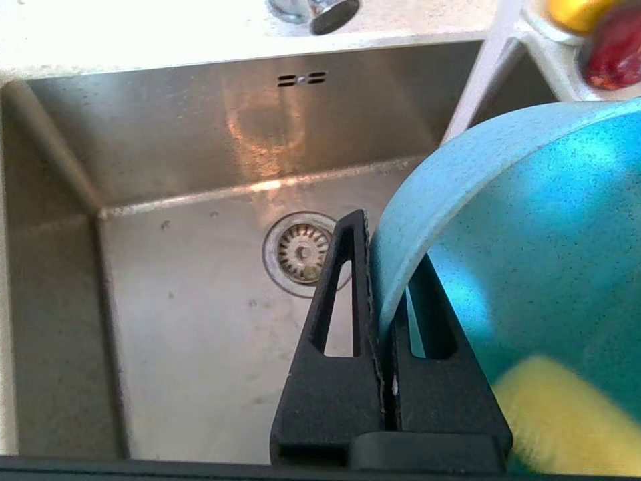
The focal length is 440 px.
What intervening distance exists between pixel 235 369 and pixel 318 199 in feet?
0.721

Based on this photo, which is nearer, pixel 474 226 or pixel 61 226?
pixel 474 226

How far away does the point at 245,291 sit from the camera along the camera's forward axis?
48.4 cm

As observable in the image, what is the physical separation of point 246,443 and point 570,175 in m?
0.390

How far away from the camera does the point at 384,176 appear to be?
557 millimetres

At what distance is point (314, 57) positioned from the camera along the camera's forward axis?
0.379 m

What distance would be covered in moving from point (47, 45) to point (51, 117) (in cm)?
5.5

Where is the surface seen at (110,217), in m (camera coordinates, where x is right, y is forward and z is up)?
(-0.229, 0.476, 0.025)

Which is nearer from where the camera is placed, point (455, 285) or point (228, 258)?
point (455, 285)

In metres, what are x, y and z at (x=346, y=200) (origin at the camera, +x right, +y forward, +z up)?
(0.033, 0.541, 0.049)

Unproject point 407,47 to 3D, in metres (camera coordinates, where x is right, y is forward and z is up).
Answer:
(0.081, 0.402, 0.179)

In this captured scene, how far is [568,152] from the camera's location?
0.131 meters

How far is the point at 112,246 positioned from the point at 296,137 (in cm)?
22.8

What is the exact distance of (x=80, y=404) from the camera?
0.322 metres

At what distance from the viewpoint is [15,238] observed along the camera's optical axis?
28.9cm

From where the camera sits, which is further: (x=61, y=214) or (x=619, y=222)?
(x=61, y=214)

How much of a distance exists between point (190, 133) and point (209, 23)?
3.87 inches

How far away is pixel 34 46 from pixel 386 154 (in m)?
0.366

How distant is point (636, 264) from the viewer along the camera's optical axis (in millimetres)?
145

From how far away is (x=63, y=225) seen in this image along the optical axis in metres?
0.374

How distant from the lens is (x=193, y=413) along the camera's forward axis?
42.4 cm
